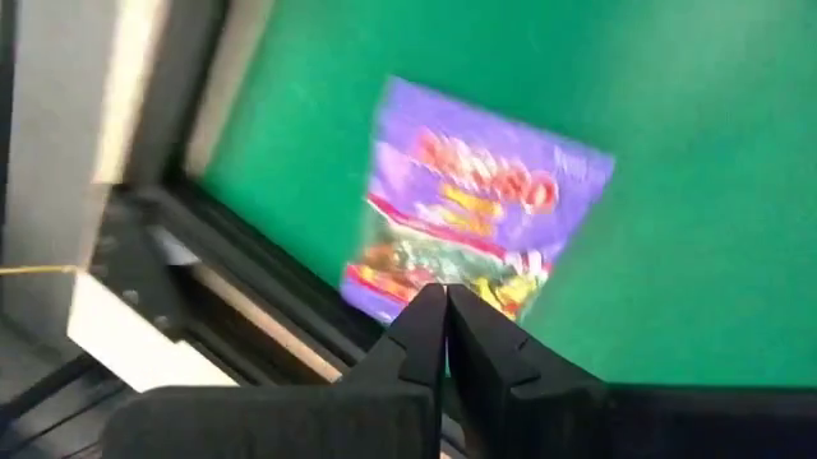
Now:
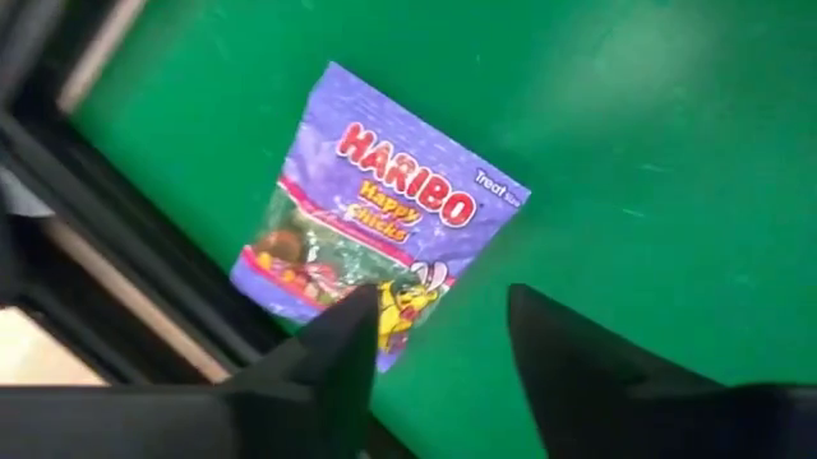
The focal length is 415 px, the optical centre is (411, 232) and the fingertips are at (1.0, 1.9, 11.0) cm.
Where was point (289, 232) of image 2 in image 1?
[384, 245]
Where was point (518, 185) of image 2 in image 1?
[600, 154]
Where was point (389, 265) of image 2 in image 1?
[482, 261]
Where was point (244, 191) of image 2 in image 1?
[339, 214]
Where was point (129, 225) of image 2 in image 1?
[253, 259]
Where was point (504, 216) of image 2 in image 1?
[591, 190]
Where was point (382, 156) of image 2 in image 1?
[456, 156]
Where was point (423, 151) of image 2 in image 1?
[494, 142]
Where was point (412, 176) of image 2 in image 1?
[489, 169]
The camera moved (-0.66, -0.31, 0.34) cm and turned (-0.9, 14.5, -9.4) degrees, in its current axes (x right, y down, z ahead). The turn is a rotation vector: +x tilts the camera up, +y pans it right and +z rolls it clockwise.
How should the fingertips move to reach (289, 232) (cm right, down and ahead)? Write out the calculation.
Same point in image 1: (384, 245)
Lens distortion: small
Corrected for the turn = (384, 245) rotated by (0.9, -14.5, 9.4) degrees = (274, 225)
Parallax in x = 274 - 289 = -15 px
Pixels from centre = 274 - 411 = -137 px
Depth = (focal length * move right - pixels from centre * move ahead) / parallax = (415 * (-0.66) - (-137) * 0.34) / (-15) = (-273.9 - (-46.58)) / (-15) = -227.32 / (-15) = 15.2 cm
Right of the camera = (x - centre x) * depth / focal length = (289 - 411) * 15.2 / 415 = -4.5 cm
Down from the camera = (y - centre y) * depth / focal length = (232 - 232) * 15.2 / 415 = 0.0 cm
From the fingertips = (right, down, depth) - fingertips = (-4.5, 0.0, 15.2) - (1.0, 1.9, 11.0) = (-5.5, -1.9, 4.2) cm
Would closing now pinch that exact spot? no
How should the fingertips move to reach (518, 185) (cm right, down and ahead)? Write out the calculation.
Same point in image 1: (600, 154)
Lens distortion: small
Corrected for the turn = (600, 154) rotated by (0.9, -14.5, 9.4) degrees = (494, 175)
Parallax in x = 494 - 518 = -24 px
Pixels from centre = 494 - 411 = 83 px
Depth = (focal length * move right - pixels from centre * move ahead) / parallax = (415 * (-0.66) - 83 * 0.34) / (-24) = (-273.9 - 28.22) / (-24) = -302.12 / (-24) = 12.6 cm
Right of the camera = (x - centre x) * depth / focal length = (518 - 411) * 12.6 / 415 = 3.2 cm
Down from the camera = (y - centre y) * depth / focal length = (185 - 232) * 12.6 / 415 = -1.4 cm
From the fingertips = (right, down, depth) - fingertips = (3.2, -1.4, 12.6) - (1.0, 1.9, 11.0) = (2.2, -3.3, 1.6) cm
Would closing now pinch that exact spot? no
